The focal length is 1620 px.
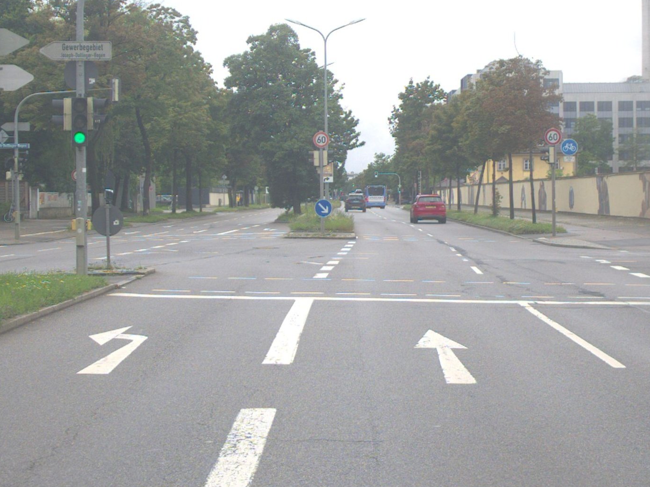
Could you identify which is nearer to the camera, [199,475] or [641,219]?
[199,475]

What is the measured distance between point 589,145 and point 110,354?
44824mm

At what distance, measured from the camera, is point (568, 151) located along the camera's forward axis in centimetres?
5767

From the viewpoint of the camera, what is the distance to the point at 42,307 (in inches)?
743

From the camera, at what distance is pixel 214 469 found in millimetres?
8902

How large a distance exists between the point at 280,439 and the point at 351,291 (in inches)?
599

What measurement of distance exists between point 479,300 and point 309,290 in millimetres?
3132

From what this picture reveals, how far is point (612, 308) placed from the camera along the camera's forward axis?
21795mm

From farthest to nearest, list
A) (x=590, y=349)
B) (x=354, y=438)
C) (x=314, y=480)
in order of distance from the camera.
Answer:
(x=590, y=349), (x=354, y=438), (x=314, y=480)

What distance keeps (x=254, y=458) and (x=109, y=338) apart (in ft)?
25.1

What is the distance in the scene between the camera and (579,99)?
62.4m

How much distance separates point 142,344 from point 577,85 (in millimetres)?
49079

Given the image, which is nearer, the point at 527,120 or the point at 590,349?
the point at 590,349

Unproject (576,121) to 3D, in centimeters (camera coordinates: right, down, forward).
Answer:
(991, -479, 6361)

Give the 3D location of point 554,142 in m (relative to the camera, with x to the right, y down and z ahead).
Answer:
(9.99, -4.37, 70.26)

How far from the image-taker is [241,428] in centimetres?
1043

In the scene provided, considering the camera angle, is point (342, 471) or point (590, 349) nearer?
point (342, 471)

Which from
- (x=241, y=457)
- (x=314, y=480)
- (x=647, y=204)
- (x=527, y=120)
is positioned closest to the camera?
(x=314, y=480)

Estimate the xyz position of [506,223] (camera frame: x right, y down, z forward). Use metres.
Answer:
(8.13, -0.89, 72.24)

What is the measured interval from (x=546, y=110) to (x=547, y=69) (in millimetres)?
1586

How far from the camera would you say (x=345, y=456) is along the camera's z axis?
944 centimetres

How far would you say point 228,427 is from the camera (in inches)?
410

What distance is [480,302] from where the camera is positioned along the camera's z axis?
23.0 m
